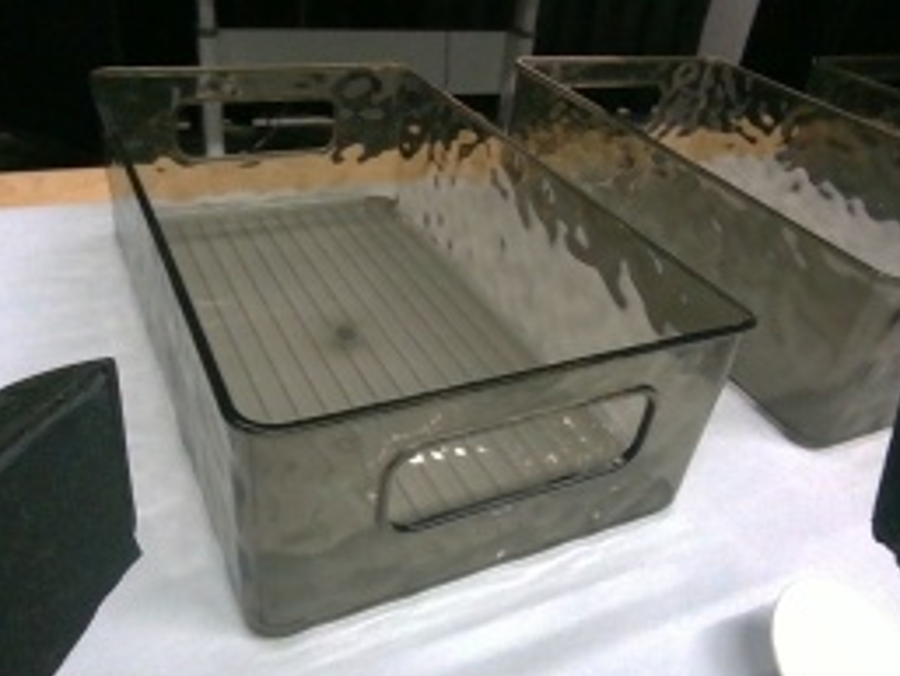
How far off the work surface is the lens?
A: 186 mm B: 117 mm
A: 186 mm

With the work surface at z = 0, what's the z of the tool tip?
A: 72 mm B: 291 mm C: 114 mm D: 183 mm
C: 114 mm

